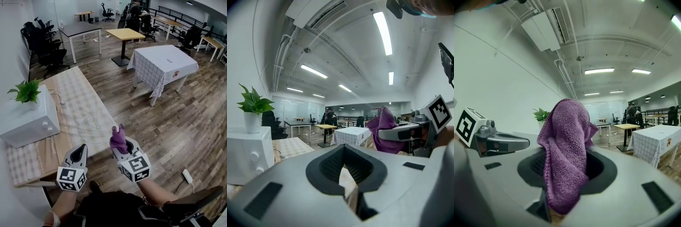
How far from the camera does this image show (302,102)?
18.060 feet

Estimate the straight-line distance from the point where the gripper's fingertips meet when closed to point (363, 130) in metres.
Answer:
1.681

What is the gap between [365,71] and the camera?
120.69 inches

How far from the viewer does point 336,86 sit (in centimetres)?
533.2

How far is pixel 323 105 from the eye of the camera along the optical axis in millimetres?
6794

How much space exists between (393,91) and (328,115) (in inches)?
181.69

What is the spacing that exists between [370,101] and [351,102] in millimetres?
1588

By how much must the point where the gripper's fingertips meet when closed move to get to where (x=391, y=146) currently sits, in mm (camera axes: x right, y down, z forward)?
(115, 32, 21)

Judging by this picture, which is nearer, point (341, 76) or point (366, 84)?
point (341, 76)

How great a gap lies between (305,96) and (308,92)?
439 mm

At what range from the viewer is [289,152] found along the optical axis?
1.655ft

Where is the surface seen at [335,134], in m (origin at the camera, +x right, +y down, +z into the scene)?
(-0.110, 0.496, 1.536)

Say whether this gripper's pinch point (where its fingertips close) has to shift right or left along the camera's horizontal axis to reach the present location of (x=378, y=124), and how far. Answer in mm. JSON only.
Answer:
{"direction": "right", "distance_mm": 99}

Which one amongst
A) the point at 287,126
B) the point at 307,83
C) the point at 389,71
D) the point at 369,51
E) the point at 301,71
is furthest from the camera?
the point at 307,83

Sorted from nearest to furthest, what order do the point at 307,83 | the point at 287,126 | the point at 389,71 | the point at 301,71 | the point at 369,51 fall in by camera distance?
1. the point at 369,51
2. the point at 389,71
3. the point at 301,71
4. the point at 287,126
5. the point at 307,83

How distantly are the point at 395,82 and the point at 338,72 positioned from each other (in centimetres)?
357.4

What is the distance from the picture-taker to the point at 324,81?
4.592 m

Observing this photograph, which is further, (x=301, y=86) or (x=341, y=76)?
(x=301, y=86)

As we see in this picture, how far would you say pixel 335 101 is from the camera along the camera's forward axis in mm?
6092

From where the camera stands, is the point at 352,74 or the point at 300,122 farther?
the point at 352,74

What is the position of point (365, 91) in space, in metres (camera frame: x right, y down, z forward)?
(1.893, -1.660, 4.833)

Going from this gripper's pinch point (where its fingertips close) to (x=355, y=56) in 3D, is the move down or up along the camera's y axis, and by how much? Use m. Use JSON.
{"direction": "up", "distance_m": 2.366}

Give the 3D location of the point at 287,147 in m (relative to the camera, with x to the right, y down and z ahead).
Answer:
(-0.562, 0.366, 0.563)

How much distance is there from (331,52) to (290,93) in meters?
4.646

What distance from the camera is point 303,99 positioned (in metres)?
5.559

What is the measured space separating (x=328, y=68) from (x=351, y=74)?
131.4 centimetres

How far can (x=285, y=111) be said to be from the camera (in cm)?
450.8
